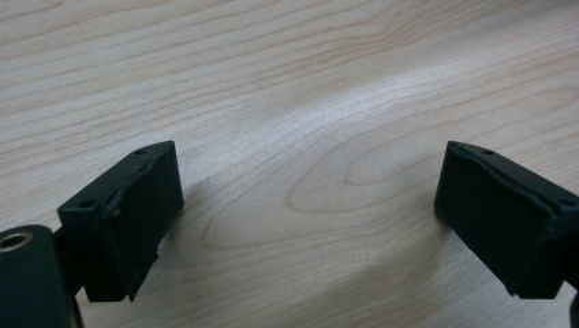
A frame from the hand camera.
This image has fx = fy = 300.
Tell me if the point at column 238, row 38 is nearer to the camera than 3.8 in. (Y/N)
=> N
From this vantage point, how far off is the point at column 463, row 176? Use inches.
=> 3.3 in from the camera.
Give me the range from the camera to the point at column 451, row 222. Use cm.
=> Around 9.2 cm.
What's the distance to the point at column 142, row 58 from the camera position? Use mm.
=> Its depth is about 129 mm.
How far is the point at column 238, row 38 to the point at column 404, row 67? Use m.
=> Roughly 0.075 m.
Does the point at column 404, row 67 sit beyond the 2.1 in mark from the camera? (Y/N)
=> Y
